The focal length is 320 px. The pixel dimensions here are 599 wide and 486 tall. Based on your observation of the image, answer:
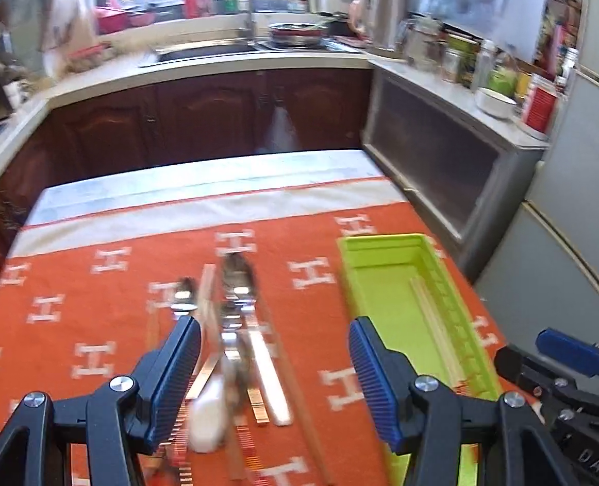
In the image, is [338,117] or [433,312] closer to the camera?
[433,312]

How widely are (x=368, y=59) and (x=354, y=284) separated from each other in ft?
3.182

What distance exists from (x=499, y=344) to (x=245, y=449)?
31.7 centimetres

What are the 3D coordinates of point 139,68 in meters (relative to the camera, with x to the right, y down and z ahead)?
(-0.496, -0.554, 0.801)

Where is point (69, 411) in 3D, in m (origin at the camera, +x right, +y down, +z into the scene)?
(-0.060, 0.046, 0.059)

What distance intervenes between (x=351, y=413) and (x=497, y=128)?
69.3 centimetres

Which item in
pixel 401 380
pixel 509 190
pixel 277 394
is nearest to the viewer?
pixel 401 380

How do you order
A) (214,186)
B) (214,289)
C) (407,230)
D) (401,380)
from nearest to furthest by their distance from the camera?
(401,380) → (214,289) → (407,230) → (214,186)

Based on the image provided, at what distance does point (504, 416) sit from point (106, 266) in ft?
1.415

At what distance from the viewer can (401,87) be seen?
89.8 centimetres

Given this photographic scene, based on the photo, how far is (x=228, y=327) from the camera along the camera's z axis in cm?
31.5

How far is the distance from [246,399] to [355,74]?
1.086 m

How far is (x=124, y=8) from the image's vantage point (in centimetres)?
100.6

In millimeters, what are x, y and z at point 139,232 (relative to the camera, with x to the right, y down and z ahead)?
(-228, -14, 413)

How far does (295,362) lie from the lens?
0.302 metres

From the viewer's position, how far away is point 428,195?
91.2 centimetres

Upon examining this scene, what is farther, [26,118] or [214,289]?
[26,118]

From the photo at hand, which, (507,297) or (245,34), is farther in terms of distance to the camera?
(245,34)

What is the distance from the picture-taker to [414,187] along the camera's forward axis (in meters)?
0.957

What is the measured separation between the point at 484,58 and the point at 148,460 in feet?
3.851

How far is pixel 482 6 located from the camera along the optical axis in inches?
29.11

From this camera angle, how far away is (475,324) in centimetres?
34.9

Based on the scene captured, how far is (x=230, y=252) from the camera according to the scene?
40.2 cm
